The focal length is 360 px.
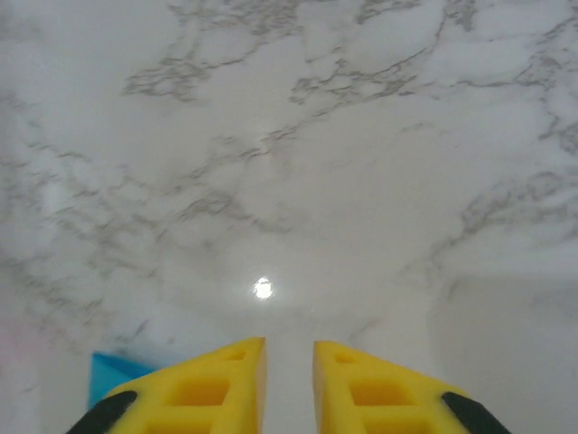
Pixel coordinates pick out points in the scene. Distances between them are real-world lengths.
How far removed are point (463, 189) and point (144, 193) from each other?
0.533ft

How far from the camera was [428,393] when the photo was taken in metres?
0.063

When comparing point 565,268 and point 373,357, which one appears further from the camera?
point 565,268

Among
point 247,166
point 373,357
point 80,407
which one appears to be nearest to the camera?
point 373,357

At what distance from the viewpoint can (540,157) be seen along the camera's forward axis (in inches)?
4.54

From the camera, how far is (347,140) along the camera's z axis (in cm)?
14.6

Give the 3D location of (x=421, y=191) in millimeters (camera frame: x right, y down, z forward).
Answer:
(49, -11, 132)

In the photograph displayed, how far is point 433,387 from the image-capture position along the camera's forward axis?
66 mm

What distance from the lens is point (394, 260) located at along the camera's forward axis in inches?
5.32

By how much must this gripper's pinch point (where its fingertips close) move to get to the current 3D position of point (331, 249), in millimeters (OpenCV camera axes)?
(17, -24, 54)

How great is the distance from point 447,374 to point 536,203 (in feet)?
0.215

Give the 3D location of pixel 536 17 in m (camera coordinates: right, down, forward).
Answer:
(0.083, -0.068, 0.118)

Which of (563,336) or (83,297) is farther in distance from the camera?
(83,297)

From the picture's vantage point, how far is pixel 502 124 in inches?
4.76

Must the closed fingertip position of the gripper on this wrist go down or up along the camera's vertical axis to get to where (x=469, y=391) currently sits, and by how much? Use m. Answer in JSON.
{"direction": "down", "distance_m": 0.023}

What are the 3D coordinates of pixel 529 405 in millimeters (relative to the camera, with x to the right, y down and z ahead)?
(77, 59, 113)

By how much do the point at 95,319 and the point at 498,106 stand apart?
0.234 meters

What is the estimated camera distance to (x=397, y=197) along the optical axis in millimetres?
136

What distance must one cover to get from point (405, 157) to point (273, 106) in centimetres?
6.6

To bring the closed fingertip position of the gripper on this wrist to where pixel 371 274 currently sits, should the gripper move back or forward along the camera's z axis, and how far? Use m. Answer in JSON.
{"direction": "forward", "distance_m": 0.046}

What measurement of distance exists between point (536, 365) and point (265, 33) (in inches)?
6.77

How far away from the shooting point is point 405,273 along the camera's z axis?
0.133m

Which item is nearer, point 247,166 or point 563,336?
point 563,336

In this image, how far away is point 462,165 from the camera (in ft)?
0.413

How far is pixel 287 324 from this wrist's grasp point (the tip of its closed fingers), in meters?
0.062

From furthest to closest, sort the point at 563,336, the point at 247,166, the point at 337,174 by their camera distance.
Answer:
the point at 247,166 > the point at 337,174 > the point at 563,336

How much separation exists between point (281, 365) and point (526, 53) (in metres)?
0.150
